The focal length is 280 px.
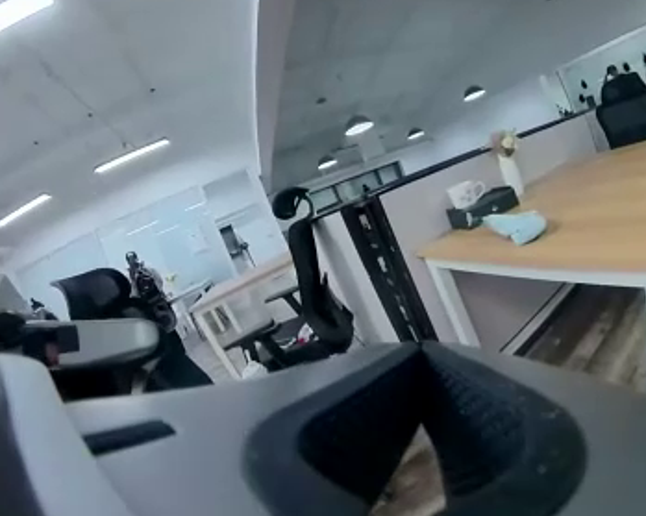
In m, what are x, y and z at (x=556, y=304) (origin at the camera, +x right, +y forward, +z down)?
(1.180, 1.125, 0.308)

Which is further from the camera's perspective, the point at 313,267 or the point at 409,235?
the point at 313,267

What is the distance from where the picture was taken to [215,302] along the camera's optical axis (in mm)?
2123

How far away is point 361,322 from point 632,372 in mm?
1346

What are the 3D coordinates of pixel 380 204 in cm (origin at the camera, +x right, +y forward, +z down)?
(19.1, 92.8, -18.2)

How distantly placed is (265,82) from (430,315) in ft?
6.865

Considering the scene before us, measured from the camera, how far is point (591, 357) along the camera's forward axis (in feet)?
2.662

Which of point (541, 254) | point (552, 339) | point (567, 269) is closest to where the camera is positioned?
point (567, 269)

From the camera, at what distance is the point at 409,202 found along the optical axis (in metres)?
0.945

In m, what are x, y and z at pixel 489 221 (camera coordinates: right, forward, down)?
(0.411, 0.602, -0.083)

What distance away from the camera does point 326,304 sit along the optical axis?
4.793ft

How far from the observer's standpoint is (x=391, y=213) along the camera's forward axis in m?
0.936

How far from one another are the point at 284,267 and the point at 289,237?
1.030m

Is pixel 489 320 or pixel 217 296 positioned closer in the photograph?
pixel 489 320

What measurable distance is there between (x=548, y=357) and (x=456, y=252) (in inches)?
31.94

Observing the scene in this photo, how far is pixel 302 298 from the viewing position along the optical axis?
1352 millimetres

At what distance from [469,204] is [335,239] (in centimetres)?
62.7

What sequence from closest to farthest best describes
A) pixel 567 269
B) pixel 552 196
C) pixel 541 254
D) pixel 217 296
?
pixel 567 269, pixel 541 254, pixel 552 196, pixel 217 296

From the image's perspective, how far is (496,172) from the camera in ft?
3.286

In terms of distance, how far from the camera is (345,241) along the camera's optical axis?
1.179 m

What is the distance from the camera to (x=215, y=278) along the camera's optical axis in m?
5.232

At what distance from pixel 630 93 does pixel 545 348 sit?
1755mm

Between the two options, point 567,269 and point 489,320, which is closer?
point 567,269
